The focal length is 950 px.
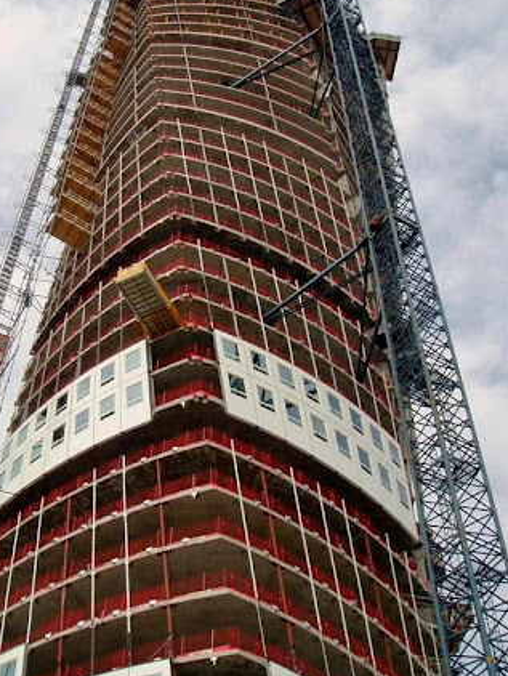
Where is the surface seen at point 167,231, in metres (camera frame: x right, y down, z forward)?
(-4.44, -5.47, 48.63)

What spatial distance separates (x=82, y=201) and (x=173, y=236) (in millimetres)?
10243

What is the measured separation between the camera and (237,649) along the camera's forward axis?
30.9 m

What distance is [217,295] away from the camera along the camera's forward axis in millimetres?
45596

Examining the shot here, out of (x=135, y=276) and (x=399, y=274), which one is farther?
(x=399, y=274)

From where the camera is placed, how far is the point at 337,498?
130 feet

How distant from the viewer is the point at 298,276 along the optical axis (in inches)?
1975

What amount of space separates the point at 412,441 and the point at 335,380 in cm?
542

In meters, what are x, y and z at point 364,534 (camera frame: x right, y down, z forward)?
(4.48, 7.96, 39.79)

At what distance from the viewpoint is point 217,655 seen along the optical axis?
101ft

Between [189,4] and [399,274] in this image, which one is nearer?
[399,274]

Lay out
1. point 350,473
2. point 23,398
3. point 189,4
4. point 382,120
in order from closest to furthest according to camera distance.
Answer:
point 350,473, point 23,398, point 382,120, point 189,4

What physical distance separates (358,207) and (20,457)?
89.0 feet

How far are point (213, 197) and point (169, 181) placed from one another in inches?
107

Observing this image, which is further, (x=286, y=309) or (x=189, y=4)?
(x=189, y=4)

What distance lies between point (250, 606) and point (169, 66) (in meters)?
41.3

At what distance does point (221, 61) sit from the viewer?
63.4 m

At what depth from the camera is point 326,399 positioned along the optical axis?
42.6 meters

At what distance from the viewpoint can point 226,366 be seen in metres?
40.1

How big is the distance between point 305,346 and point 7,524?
51.0ft

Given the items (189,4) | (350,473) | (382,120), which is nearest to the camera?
(350,473)

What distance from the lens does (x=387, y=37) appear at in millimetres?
77366

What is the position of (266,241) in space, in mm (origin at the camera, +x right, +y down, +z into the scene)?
(677, -5098, 49990)
